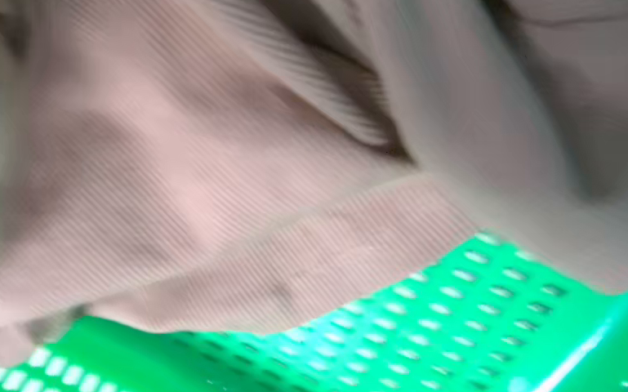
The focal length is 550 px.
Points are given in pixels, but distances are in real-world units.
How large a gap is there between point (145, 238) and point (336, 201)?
0.050 meters

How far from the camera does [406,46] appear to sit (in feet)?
0.406

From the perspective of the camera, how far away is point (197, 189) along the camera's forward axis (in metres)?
0.141

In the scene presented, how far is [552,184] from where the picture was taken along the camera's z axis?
13.8 centimetres

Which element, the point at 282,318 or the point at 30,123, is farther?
the point at 282,318

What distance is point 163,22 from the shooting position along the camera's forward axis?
12.4 cm

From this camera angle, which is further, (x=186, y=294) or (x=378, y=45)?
(x=186, y=294)

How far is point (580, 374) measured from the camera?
0.202 m

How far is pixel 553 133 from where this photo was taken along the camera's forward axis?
136 mm

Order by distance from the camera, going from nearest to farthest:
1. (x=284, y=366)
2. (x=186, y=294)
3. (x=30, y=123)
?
1. (x=30, y=123)
2. (x=186, y=294)
3. (x=284, y=366)

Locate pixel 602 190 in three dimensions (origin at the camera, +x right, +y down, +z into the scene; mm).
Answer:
(57, -2, 142)

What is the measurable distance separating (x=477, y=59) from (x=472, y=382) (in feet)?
0.390

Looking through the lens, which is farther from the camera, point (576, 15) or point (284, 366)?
point (284, 366)

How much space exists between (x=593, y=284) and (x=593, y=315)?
4.8cm

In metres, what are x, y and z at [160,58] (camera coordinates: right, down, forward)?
(-0.036, -0.031, 0.127)

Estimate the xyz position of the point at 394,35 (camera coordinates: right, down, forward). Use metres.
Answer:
(0.015, -0.031, 0.122)

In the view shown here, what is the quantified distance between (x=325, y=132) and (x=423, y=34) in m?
0.031

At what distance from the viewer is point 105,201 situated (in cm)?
13.4

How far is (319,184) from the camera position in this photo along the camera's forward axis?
0.147 metres

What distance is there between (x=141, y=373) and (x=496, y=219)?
133mm

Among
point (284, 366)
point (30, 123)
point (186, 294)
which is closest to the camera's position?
point (30, 123)

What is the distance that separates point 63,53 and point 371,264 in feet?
0.354

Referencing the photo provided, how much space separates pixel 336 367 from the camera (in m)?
0.209
